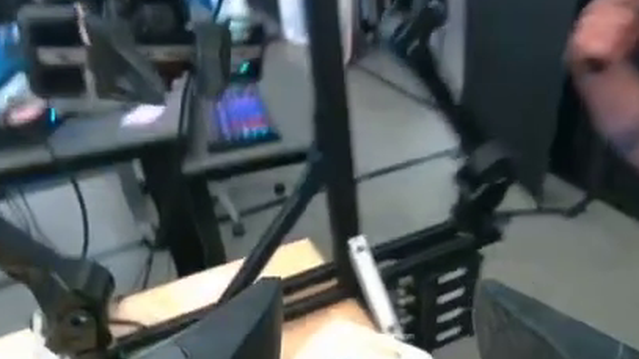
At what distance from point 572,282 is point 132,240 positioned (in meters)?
1.76

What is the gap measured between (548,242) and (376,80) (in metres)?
2.45

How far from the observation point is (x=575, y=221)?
2.17m

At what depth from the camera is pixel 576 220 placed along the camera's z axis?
7.139 ft

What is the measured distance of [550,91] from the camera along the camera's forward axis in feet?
7.02

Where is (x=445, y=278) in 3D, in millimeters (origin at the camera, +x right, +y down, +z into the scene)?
(195, 154, 772)

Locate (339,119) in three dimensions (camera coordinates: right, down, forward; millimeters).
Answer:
(24, -67, 591)

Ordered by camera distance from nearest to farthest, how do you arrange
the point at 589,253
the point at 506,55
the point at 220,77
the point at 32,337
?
the point at 220,77
the point at 32,337
the point at 589,253
the point at 506,55

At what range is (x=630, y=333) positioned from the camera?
1597 mm

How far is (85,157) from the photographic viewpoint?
0.96 metres

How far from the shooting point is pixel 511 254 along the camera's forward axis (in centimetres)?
201.2

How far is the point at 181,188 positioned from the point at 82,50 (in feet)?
2.25

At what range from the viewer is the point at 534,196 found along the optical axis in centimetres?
239.1

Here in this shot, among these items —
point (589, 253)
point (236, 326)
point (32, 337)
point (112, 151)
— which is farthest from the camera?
point (589, 253)

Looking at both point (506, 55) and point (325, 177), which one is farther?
point (506, 55)

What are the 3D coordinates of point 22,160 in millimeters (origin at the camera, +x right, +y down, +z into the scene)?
(-541, -33, 945)

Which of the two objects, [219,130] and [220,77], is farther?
[219,130]

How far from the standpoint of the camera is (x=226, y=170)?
1.03 m

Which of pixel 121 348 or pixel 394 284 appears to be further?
pixel 394 284

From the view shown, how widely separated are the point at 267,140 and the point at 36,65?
69.7 cm

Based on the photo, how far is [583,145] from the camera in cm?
230.1

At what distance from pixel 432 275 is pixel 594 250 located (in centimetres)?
155.3

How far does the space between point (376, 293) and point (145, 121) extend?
2.126ft
